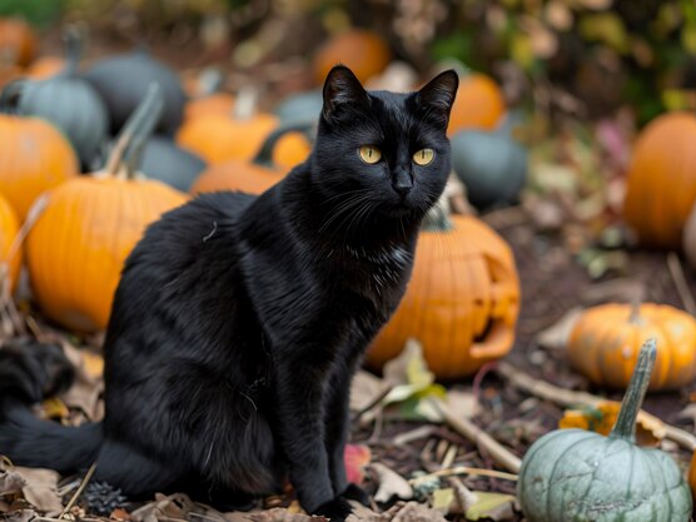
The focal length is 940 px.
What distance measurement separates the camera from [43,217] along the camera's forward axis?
3.63 meters

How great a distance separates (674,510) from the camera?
2.45 meters

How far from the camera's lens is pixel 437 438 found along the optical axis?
326 centimetres

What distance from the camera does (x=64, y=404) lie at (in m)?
3.07

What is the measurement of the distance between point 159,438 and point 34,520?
364 millimetres

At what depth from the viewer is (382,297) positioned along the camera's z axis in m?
2.47

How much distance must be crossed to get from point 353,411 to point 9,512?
1288mm

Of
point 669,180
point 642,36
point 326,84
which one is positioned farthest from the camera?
point 642,36

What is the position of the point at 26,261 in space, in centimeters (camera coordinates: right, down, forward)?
(-127, 0, 369)

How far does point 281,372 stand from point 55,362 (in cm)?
96

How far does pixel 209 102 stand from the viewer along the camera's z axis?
5.73 metres

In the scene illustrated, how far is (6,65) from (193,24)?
1.77 m

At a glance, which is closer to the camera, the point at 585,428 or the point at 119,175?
the point at 585,428

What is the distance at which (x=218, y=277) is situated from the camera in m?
2.49

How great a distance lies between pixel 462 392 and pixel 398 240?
4.44 feet

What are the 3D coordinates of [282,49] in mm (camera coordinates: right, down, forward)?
(-521, -1678, 7441)

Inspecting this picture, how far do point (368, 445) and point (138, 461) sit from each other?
0.91 metres

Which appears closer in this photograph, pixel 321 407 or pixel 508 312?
pixel 321 407

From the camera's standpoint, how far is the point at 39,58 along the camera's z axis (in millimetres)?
7167

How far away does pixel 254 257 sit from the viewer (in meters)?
2.46

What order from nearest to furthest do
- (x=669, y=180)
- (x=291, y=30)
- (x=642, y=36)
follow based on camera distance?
1. (x=669, y=180)
2. (x=642, y=36)
3. (x=291, y=30)

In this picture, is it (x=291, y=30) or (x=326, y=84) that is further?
(x=291, y=30)

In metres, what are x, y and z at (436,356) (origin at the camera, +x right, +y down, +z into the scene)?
(0.34, 0.37, 3.65)
